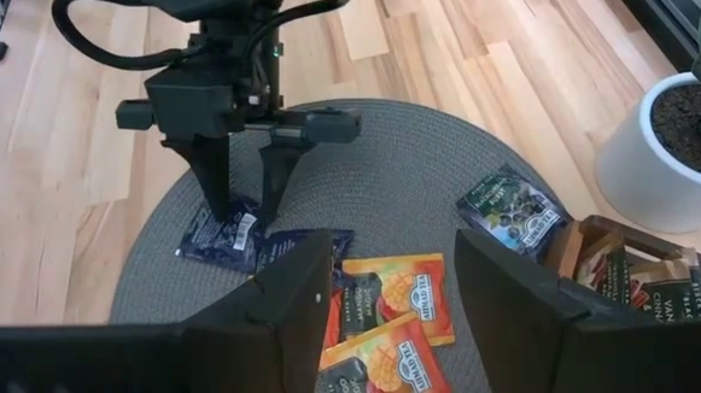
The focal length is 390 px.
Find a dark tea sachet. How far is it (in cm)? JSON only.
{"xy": [507, 210], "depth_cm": 30.6}
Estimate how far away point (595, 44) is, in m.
0.385
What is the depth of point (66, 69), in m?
0.449
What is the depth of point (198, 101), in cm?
23.4
